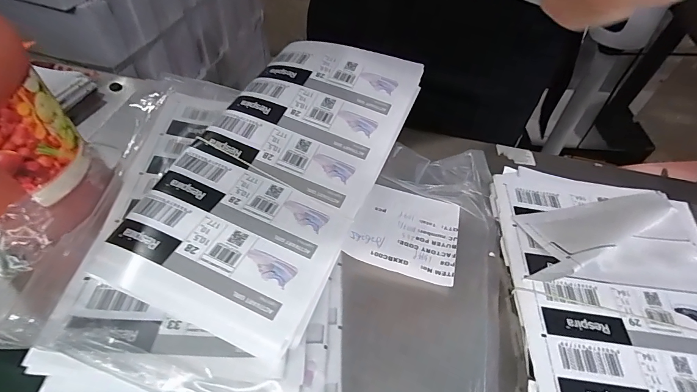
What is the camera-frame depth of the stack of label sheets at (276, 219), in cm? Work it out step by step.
Opposite edges: (325, 42), (189, 323)
Physical size across the view: about 22.5 cm
Size in pixels = sqrt((325 - 189)^2 + (323 - 42)^2) = 312 px
Focal length: about 360 px
Distance from the camera = focal length * physical size / size in pixels = 360 * 22.5 / 312 = 26.0 cm
